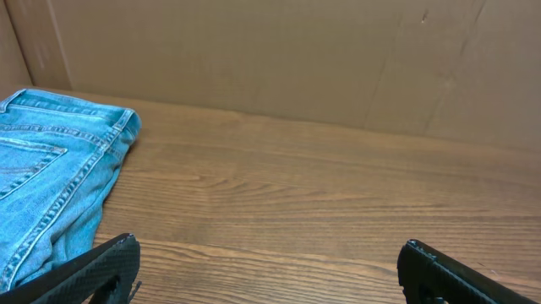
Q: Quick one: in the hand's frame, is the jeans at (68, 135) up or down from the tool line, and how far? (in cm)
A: The TCP, moving up or down in gripper coordinates to center on the jeans at (68, 135), needs to go 6.2 centimetres down.
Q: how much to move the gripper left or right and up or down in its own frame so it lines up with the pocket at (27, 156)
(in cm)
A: The gripper should go 28.3 centimetres left and 7.0 centimetres down.
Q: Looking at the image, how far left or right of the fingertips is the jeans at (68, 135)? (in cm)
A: Probably 26.1 centimetres left.
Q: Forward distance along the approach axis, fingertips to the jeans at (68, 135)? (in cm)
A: That'd be 25.4 centimetres.
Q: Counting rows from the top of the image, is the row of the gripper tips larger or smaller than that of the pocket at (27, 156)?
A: The row number is larger for the gripper tips.
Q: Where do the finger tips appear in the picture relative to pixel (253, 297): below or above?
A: In the picture, the finger tips are above pixel (253, 297).
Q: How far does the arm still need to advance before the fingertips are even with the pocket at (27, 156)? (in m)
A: 0.209 metres.
